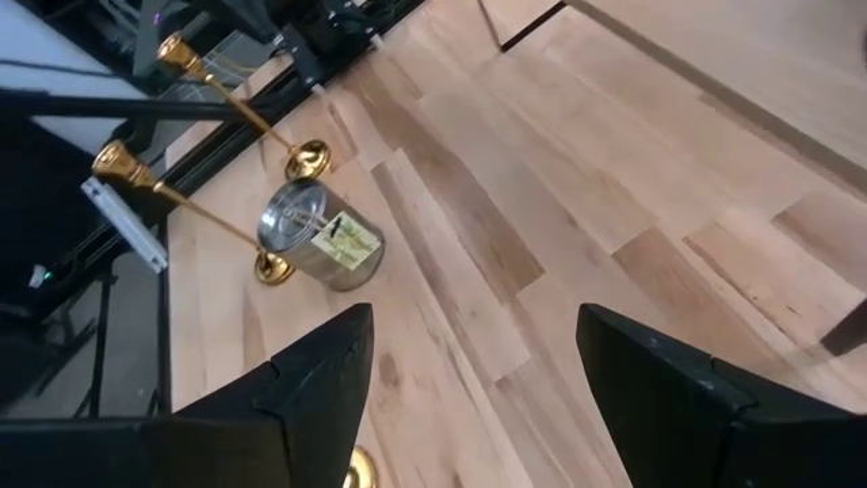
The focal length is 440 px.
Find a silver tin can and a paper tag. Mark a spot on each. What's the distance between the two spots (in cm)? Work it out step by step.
Silver tin can: pixel (314, 231), depth: about 35.7 cm
Paper tag: pixel (347, 243), depth: about 37.1 cm
Gap in the image plane: about 2.6 cm
Depth gap = 37.1 - 35.7 = 1.4 cm
Straight-line distance = sqrt(gap in the image plane^2 + depth gap^2) = sqrt(2.6^2 + 1.4^2) = 3.0 cm
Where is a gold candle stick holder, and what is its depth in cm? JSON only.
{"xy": [308, 160], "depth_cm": 55.1}
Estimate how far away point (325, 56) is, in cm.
62.3
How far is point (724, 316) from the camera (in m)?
0.28
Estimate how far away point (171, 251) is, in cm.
62.2
